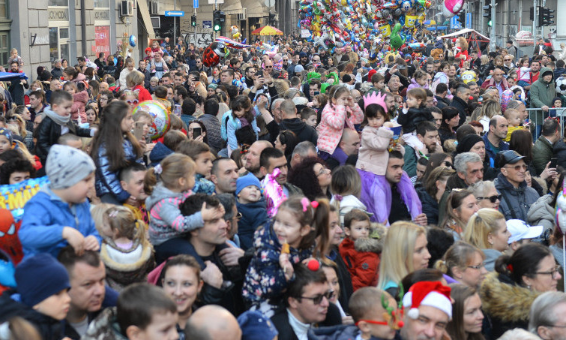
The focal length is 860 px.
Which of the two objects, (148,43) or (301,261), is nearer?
(301,261)

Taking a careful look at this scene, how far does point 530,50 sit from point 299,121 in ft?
99.7

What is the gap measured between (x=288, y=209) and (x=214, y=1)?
31374mm

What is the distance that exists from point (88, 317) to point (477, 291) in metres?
2.39

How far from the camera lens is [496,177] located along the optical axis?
8.94 m

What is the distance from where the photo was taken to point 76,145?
7102 mm

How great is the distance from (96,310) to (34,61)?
783 inches

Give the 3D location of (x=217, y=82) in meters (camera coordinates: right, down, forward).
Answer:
(-1.42, -1.89, 18.47)

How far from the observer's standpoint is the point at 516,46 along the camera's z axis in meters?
35.1

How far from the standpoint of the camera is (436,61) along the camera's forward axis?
75.1 ft

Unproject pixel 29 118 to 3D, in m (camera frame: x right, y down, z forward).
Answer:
(-3.71, -0.76, 12.37)

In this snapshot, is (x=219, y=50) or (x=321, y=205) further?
(x=219, y=50)

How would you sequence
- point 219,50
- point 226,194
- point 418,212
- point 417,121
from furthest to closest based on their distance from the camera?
point 219,50 → point 417,121 → point 418,212 → point 226,194

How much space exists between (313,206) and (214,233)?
661 millimetres

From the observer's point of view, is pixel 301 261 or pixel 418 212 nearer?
pixel 301 261

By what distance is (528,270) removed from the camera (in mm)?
5433

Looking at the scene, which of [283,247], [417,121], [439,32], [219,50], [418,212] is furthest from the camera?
[439,32]

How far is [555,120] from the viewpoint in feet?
33.2

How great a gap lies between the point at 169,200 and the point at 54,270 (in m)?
1.81

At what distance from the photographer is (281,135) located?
9955 mm

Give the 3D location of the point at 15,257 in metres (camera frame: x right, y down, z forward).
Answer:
(-1.47, 0.48, 4.64)

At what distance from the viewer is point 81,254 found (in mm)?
4129

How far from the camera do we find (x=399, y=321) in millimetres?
4356
